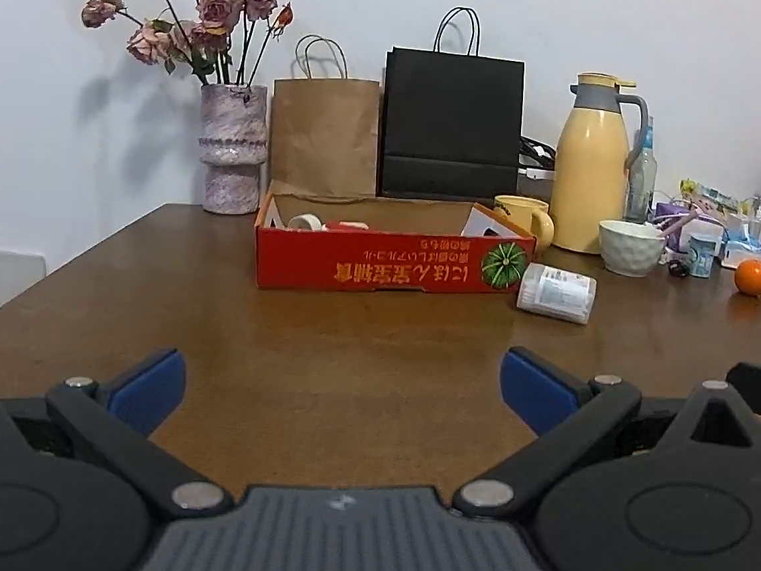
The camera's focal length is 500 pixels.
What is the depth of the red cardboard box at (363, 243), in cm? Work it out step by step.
True size ~ 32.4 cm
Opposite edges: (256, 240), (533, 250)
Apparent size = sqrt((533 - 256)**2 + (250 - 240)**2) = 277 px
Distance = focal length * true size / apparent size = 500 * 32.4 / 277 = 58.5 cm
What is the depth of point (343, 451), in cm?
28.6
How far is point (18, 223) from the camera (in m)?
1.027
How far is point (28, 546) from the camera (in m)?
0.041
